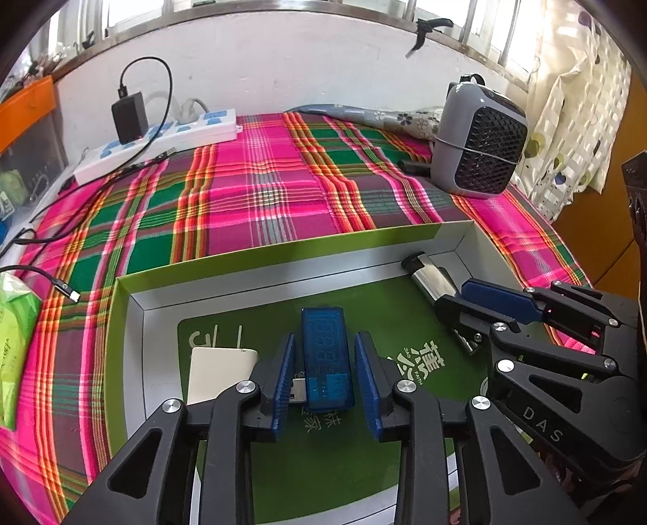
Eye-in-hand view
### Need depth of the box at <258, 263> from the camera. Measure in mm. Number only.
130

### Work out how far the point at <371, 187> is from the camera's viewpoint. Measure in mm. Number only.
224

### what is distance of the point at <192, 387> to the camera
Measure in mm. Number only.
88

### Is the point at <285, 170> further away from the camera than the point at <173, 273>? Answer yes or no.
yes

### Distance from the point at <371, 187> to the box at <258, 263> in mm? Number only.
142

### Which of the point at <365, 197> and the point at <310, 349> is at the front, depth-wise?
point at <310, 349>

